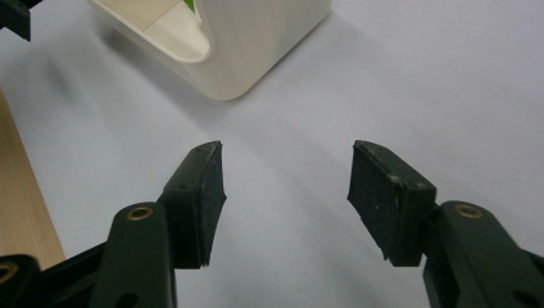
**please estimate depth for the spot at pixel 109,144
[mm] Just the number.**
222

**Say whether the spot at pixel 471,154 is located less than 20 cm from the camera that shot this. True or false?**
True.

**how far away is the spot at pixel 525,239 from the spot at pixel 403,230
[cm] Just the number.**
9.4

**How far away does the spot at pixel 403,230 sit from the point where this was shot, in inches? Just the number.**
2.9

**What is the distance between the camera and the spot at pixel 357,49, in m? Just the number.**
0.205

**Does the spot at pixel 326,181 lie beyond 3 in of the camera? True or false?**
True.

